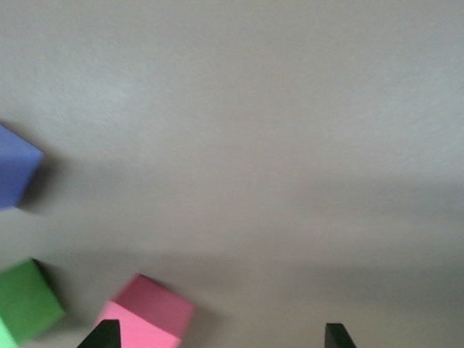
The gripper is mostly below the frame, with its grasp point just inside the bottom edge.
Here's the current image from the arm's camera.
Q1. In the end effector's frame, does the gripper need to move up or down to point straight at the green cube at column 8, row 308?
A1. down

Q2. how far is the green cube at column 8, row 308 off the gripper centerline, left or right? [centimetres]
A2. 17.9cm to the left

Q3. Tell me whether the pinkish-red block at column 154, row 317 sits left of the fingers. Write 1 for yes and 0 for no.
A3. 1

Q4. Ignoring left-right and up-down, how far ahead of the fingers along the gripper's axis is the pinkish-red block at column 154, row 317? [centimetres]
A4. 10.0cm

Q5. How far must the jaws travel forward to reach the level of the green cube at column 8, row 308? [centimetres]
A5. 10.8cm

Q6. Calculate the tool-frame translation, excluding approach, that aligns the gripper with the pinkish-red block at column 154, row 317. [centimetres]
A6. 6.0cm to the left / 3.0cm down

